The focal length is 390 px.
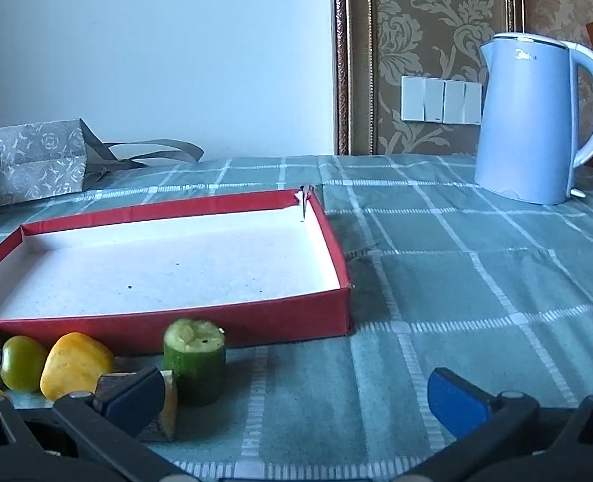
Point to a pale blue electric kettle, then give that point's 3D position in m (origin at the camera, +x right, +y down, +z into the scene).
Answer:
(532,117), at (0.314, -0.171, 0.450)

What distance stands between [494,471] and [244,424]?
0.492 ft

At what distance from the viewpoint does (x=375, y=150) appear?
76.7cm

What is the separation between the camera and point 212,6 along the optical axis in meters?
0.713

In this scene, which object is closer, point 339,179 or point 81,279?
point 81,279

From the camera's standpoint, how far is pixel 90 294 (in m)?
0.294

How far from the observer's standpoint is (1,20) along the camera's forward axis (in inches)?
26.32

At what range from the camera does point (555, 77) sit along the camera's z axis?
417 mm

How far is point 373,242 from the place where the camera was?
36.7 cm

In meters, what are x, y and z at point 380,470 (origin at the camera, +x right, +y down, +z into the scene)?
(0.037, 0.101, 0.153)

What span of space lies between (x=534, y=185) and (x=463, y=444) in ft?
1.686

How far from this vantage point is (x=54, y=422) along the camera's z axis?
0.073m

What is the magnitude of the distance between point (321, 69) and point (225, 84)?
19.9 cm

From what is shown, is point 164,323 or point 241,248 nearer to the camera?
point 164,323

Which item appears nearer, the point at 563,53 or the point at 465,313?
the point at 465,313

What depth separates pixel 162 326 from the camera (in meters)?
0.220

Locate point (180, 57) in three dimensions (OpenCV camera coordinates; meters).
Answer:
(-0.241, -0.390, 0.754)

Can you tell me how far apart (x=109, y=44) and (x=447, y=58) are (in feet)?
2.318
